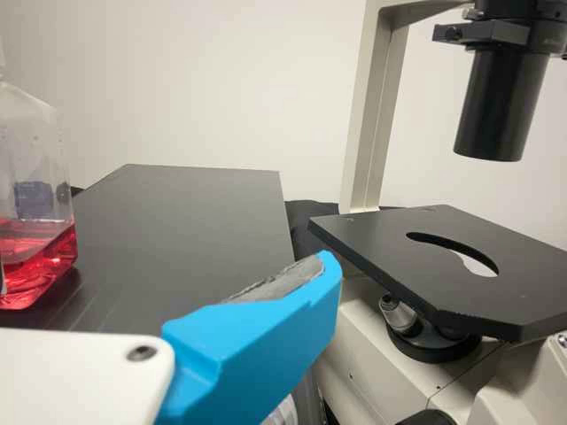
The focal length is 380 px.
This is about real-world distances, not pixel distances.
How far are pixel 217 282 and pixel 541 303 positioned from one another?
21.3 cm

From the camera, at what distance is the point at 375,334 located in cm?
34.2

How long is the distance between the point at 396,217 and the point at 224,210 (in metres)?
0.186

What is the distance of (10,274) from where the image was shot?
22.8 cm

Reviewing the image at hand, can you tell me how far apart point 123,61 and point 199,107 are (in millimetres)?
186

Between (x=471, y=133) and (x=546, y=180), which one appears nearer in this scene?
(x=471, y=133)

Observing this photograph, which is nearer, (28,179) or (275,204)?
(28,179)

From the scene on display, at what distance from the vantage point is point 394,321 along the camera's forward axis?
0.990 feet

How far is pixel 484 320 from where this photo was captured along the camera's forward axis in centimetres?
22.3

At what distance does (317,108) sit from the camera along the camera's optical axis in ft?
2.856

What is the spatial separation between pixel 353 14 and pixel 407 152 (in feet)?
1.059

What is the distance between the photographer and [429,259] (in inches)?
11.41

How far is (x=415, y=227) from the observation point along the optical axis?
1.167ft

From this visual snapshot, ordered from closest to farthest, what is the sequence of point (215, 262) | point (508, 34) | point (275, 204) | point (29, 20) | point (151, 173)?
point (508, 34) < point (215, 262) < point (275, 204) < point (151, 173) < point (29, 20)

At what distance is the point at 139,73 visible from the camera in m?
0.858

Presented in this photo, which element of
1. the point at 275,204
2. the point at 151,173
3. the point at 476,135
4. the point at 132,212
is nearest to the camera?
the point at 476,135

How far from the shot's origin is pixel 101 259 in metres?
0.307

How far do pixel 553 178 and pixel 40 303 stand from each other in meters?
1.038

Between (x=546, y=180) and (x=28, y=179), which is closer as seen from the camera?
(x=28, y=179)

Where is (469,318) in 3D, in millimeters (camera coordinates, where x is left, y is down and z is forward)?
(-106, 61, 224)

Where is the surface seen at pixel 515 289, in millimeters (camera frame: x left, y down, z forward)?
(-153, 51, 258)

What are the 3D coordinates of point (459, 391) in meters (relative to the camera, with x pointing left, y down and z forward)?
(-0.125, 0.129, 0.279)

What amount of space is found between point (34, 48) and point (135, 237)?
0.754 m
